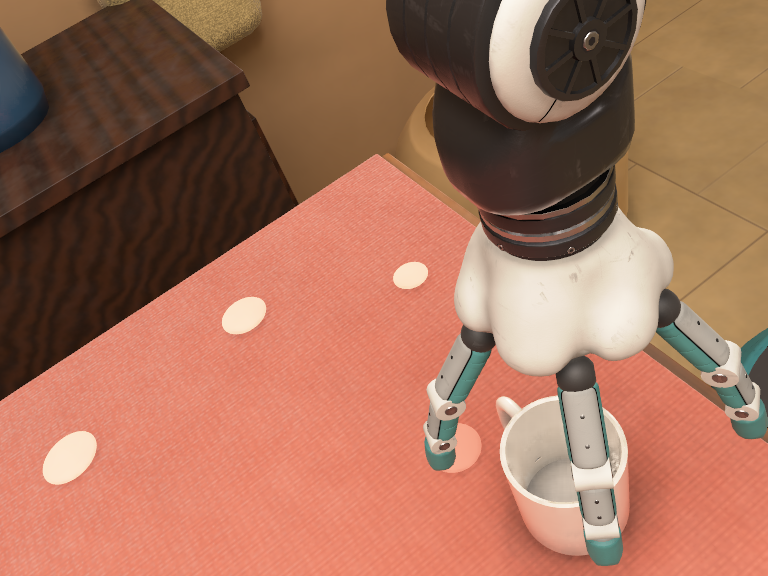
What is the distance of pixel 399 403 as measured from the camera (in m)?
0.699

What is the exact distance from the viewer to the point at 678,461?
584 millimetres

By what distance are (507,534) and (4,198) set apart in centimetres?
90.3

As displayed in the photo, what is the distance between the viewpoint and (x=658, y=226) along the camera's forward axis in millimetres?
1772

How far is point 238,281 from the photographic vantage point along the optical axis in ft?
2.906

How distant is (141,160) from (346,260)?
0.479 metres

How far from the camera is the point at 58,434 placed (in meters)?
0.802

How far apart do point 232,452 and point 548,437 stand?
1.048 feet

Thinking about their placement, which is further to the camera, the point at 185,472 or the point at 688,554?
the point at 185,472

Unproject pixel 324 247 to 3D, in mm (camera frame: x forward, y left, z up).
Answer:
(882, 73, 50)

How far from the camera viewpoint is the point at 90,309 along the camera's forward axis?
48.57 inches

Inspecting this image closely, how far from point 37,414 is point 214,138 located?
0.548 meters

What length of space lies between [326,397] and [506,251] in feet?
1.486

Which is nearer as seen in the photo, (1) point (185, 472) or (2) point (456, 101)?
(2) point (456, 101)

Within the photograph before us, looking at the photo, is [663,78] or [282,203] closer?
[282,203]

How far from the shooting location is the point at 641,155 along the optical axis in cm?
195.3

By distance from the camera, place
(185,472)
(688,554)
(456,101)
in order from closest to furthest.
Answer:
(456,101) → (688,554) → (185,472)

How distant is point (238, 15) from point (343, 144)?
58.5 cm

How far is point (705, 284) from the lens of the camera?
5.319ft

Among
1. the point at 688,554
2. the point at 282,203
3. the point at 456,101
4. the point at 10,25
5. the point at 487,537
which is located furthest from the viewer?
the point at 10,25

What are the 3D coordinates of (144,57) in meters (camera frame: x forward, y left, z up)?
(1.274, 0.426, 0.410)

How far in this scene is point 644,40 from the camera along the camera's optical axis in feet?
7.522

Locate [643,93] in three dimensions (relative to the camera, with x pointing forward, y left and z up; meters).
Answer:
(2.122, -0.769, 0.576)
